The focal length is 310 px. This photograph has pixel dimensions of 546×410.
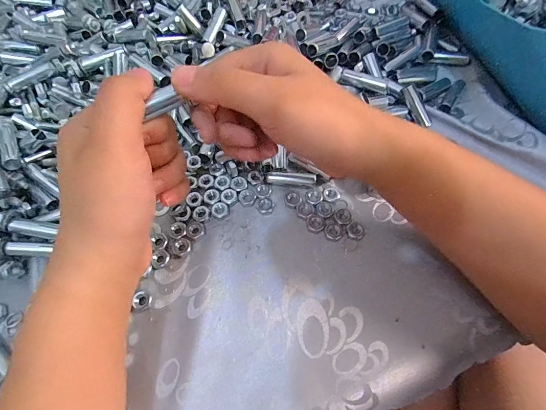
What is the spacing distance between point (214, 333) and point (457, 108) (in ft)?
0.930

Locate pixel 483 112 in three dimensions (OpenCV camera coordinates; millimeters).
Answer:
(184, -81, 280)

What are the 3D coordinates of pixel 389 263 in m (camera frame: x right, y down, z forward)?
(0.084, 0.043, 0.230)

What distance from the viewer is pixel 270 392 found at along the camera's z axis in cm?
19.3

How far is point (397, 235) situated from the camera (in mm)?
238

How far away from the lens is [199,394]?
193 mm

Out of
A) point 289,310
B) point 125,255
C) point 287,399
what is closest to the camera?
point 125,255

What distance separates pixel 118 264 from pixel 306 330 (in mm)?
128

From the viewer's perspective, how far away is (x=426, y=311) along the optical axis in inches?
8.44

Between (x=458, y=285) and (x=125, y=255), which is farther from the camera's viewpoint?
(x=458, y=285)

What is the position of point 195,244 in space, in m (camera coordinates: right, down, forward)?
(-0.059, 0.030, 0.236)

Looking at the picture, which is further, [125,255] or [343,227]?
[343,227]

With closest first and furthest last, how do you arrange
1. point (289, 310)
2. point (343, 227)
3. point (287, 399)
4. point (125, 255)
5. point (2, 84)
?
point (125, 255) → point (287, 399) → point (289, 310) → point (343, 227) → point (2, 84)

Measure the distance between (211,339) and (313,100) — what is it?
16.2cm

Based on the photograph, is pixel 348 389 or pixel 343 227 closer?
pixel 348 389

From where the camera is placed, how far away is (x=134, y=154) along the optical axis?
0.144 meters

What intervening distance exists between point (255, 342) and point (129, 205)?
4.88 inches

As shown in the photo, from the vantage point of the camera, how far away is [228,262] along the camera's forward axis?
0.230 metres

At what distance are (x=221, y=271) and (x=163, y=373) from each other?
0.074m

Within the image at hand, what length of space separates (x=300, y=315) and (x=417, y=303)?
0.263ft

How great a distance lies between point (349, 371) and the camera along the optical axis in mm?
198

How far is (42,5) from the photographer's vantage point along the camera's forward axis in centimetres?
35.8

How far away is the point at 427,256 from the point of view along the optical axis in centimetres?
22.9
